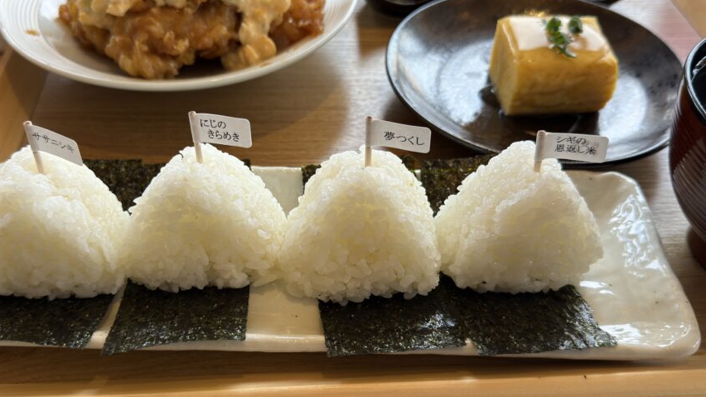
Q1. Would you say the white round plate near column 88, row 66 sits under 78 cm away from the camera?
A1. yes

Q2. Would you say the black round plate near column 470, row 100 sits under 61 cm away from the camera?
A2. yes

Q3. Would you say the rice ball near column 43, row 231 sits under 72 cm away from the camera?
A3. yes

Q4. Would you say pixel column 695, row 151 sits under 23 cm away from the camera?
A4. no

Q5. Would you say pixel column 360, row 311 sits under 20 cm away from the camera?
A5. no

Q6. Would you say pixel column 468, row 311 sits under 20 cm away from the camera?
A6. no

